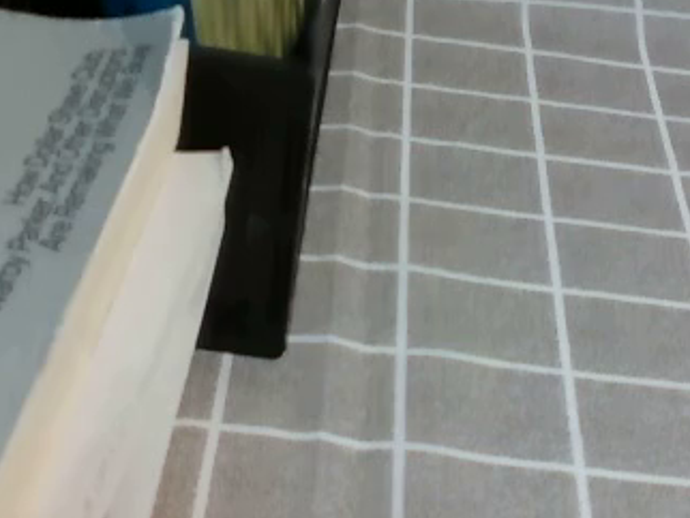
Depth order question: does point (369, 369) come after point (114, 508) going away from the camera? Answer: Yes
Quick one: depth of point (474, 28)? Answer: About 0.546 m
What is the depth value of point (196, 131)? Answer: About 0.320 m
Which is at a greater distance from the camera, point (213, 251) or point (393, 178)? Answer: Point (393, 178)
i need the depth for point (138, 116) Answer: About 0.270 m
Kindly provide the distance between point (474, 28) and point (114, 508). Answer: About 0.347 m
